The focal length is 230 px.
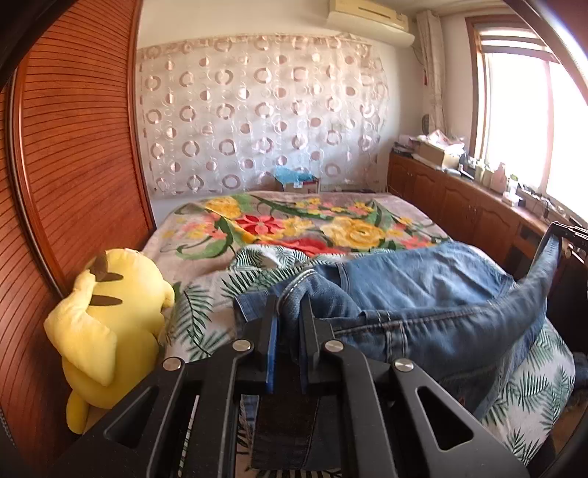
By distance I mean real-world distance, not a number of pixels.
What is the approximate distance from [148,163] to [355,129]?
188.3cm

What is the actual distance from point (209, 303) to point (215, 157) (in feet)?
5.729

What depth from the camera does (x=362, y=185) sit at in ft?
6.856

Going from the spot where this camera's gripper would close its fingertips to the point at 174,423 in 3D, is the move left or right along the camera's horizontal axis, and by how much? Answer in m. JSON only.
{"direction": "left", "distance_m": 0.032}

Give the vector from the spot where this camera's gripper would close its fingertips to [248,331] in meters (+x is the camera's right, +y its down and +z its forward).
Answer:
(-0.017, 0.000, -0.041)

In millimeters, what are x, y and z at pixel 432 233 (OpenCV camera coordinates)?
(755, -72, 1022)

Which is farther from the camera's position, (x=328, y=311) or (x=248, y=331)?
(x=328, y=311)

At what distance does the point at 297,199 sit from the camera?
1335 mm

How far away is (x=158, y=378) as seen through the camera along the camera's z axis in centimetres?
5.5

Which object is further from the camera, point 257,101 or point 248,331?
point 257,101

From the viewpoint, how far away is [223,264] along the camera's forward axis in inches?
29.13

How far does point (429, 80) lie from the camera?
4.538 feet

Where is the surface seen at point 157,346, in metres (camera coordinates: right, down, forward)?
(-0.289, 0.217, 0.403)

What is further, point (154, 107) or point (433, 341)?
point (154, 107)

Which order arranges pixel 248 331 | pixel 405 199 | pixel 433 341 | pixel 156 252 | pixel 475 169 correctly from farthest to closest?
pixel 405 199 > pixel 475 169 > pixel 156 252 > pixel 433 341 > pixel 248 331

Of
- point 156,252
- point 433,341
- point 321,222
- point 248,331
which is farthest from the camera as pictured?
point 321,222

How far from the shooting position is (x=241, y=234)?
963mm

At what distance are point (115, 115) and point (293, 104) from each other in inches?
56.94

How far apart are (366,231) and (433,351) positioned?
95.0 centimetres

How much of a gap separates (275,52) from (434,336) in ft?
6.848

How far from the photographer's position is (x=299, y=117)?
1.716 metres

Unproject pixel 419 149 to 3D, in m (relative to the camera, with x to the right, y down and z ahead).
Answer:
(1.146, -0.858, 1.610)

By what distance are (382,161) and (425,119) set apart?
0.700 m

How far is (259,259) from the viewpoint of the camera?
667 mm

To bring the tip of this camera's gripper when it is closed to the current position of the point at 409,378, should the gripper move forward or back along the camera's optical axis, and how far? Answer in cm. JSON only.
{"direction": "back", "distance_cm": 7.4}

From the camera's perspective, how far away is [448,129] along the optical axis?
150.3 centimetres

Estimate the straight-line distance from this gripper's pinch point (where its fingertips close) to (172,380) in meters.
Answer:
0.083
